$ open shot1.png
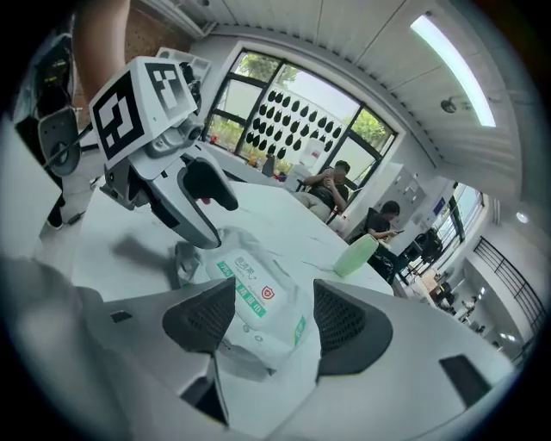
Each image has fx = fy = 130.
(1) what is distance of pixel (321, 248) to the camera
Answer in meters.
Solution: 0.38
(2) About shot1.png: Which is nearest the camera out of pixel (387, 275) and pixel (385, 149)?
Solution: pixel (387, 275)
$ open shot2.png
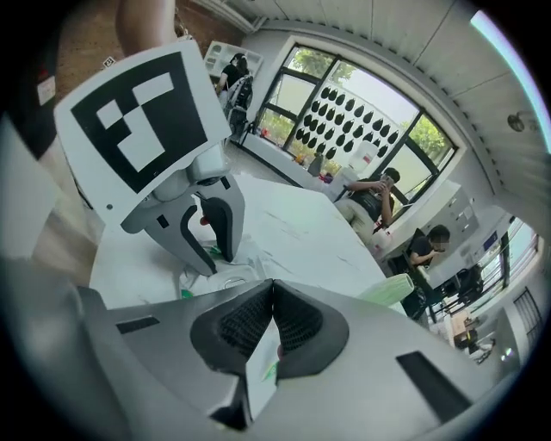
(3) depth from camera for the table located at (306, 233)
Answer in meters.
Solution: 0.34
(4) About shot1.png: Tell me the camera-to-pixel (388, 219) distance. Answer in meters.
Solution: 1.49
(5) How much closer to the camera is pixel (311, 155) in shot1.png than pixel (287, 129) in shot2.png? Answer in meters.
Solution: 0.50
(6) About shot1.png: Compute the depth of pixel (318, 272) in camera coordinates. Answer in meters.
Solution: 0.29
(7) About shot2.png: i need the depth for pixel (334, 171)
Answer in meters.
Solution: 2.28
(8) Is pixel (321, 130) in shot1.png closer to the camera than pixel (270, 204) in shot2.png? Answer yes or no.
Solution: no
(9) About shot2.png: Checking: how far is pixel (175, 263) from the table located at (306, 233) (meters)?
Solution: 0.29
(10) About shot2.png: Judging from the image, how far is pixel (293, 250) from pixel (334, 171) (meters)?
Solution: 2.47
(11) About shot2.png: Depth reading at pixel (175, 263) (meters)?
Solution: 0.14
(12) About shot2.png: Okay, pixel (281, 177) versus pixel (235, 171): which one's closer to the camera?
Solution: pixel (235, 171)
